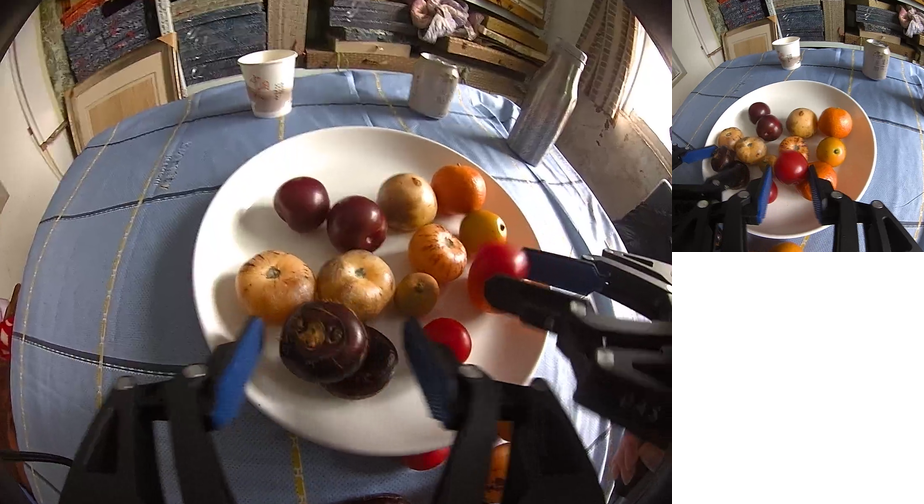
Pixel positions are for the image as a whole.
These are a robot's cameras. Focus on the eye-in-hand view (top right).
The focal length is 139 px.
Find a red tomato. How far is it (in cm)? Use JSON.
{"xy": [791, 167], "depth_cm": 11.6}
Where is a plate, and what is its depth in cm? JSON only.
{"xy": [790, 88], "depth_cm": 25.5}
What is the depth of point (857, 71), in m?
0.30
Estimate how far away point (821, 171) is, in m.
0.13
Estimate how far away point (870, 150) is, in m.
0.15
